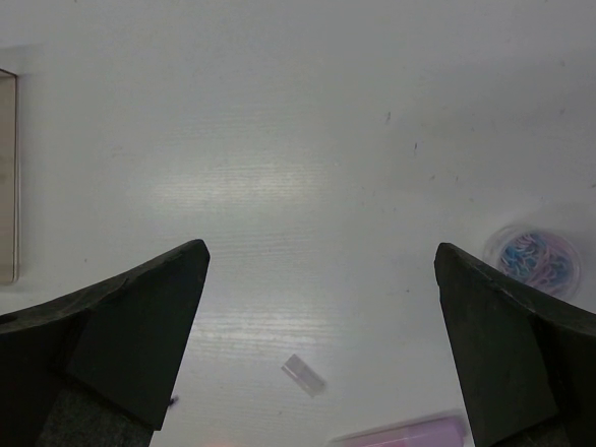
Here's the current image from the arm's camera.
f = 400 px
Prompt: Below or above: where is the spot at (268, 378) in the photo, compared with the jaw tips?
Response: below

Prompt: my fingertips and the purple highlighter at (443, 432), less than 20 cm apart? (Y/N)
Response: N

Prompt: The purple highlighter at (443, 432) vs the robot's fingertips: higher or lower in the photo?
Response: lower

